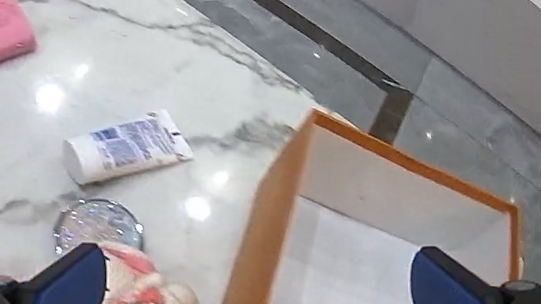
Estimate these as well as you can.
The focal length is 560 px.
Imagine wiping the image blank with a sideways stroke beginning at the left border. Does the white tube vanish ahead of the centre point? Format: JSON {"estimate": "yes"}
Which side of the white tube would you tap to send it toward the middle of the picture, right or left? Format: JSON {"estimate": "left"}
